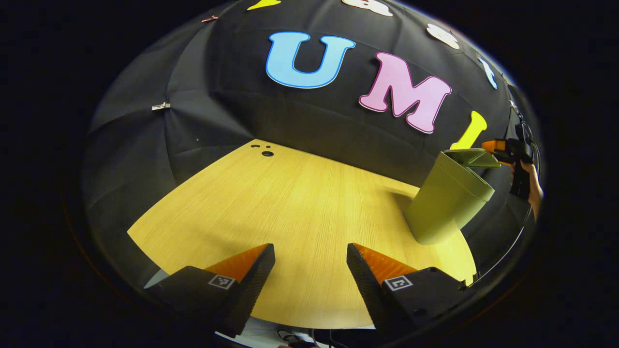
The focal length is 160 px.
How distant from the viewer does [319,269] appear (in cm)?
26.2

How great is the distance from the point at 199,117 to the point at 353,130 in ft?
2.383

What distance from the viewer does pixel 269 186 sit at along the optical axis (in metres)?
0.469

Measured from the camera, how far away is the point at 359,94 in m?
0.498

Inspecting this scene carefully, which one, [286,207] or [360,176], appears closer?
[286,207]

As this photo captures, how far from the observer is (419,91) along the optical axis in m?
0.407

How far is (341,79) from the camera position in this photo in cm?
47.3

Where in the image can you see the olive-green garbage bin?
[447,200]

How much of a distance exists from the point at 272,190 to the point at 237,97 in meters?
0.524

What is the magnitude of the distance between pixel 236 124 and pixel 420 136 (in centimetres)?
85.6

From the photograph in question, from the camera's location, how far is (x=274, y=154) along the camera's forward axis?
0.671 m

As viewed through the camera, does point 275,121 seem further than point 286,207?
Yes

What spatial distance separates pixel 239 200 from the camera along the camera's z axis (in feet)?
1.252

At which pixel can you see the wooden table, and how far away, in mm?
(290, 208), 408 mm

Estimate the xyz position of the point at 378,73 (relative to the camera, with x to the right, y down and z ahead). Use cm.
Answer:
(26.5, -46.2, 42.1)

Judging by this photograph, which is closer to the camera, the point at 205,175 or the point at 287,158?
the point at 205,175

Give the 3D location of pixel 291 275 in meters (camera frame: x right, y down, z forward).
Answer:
(-0.034, 0.207, 0.237)

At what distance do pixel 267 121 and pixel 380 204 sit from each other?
0.629 metres

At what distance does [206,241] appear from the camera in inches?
9.59
